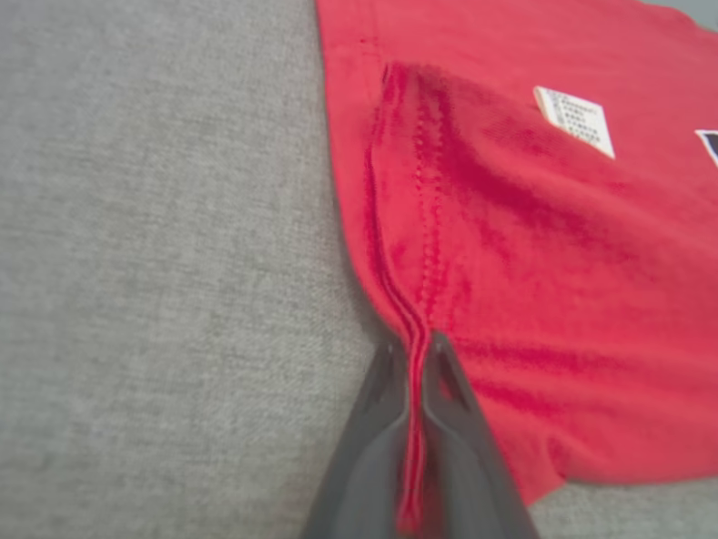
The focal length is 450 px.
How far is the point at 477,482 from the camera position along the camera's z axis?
6.3 centimetres

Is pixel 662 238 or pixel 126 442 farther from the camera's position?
pixel 662 238

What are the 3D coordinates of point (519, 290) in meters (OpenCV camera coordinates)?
(0.036, 0.005, 0.099)

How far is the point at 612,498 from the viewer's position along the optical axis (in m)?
0.084

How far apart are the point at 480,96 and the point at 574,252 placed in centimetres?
4.7

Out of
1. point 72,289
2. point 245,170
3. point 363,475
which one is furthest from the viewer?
point 245,170

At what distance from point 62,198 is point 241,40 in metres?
0.067

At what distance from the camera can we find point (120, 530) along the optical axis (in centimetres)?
7.1

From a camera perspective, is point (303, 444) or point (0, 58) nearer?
point (303, 444)

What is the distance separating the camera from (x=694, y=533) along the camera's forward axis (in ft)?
0.275

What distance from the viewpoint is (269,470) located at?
0.256 ft

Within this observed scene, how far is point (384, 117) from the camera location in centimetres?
11.5

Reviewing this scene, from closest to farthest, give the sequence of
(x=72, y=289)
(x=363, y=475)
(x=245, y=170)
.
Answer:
1. (x=363, y=475)
2. (x=72, y=289)
3. (x=245, y=170)

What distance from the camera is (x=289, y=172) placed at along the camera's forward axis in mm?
109

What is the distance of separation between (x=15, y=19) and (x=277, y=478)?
0.420 feet

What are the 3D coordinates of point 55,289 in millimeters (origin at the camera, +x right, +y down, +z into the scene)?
(-54, 4, 87)

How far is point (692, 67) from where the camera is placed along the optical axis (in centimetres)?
18.8

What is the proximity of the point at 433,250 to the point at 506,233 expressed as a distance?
20mm

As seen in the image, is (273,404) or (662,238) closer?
(273,404)

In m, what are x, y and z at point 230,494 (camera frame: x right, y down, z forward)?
(-0.021, 0.037, 0.075)

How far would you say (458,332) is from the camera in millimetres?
91

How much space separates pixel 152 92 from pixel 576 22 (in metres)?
0.168
